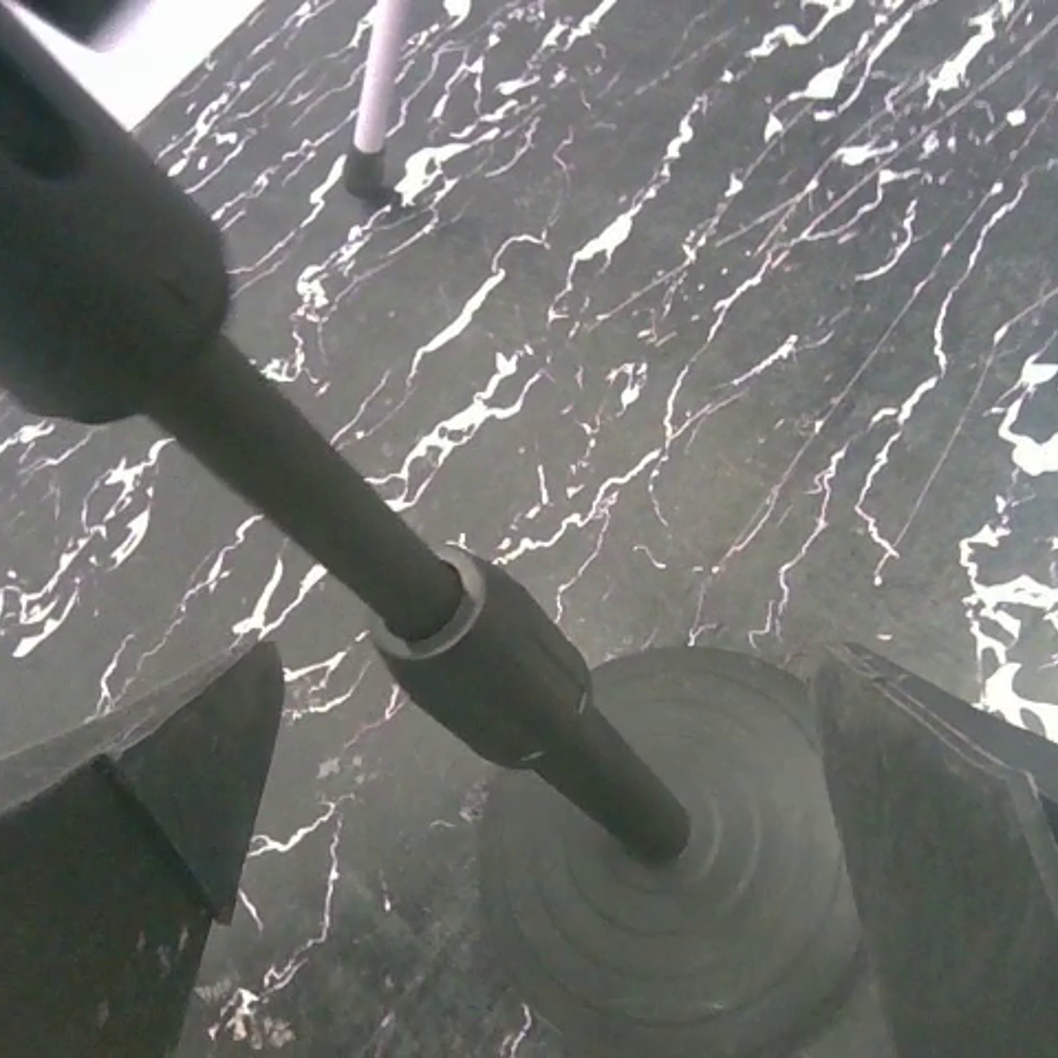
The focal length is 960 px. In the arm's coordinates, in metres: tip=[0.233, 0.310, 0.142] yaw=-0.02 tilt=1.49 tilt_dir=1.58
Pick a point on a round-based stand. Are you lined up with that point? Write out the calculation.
Round-based stand: pixel (682, 957)
Where the gripper would land if lowered straight down: (545, 661)
Error right in the picture ≈ -0.013 m, after correcting for the viewing angle (in raw pixels, the point is right of the landing spot)
Error up in the picture ≈ -0.019 m
Picture right, in the arm's axes = (cos(yaw), sin(yaw)) = (cos(-0.02), sin(-0.02)) = (1.000, -0.020)
Picture up, in the arm's axes = (-sin(yaw), cos(yaw)) = (0.020, 1.000)
Move = error right · picture right + error up · picture up = -0.013 · (1.000, -0.020) + (-0.019) · (0.020, 1.000) = (-0.013, -0.019) m
Goal = tip + move = (0.233, 0.310) + (-0.013, -0.019) = (0.220, 0.291) m
Length of the move = √((-0.013)² + (-0.019)²) = 0.023 m
Lined up (within 0.02 m)? 0.023 ≥ 0.02, so no
